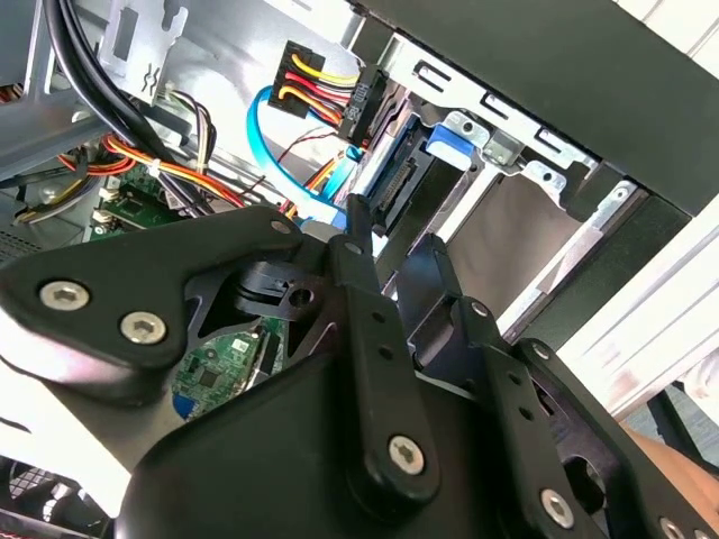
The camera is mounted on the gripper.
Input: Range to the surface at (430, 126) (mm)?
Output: 159 mm
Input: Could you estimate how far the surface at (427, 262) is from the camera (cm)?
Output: 14.6 cm
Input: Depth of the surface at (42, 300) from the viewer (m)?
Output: 0.063 m
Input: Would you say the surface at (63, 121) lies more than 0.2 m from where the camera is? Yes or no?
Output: Yes
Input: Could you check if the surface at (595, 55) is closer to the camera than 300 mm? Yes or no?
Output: Yes
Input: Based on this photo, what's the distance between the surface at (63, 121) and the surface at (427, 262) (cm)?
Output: 22.2 cm
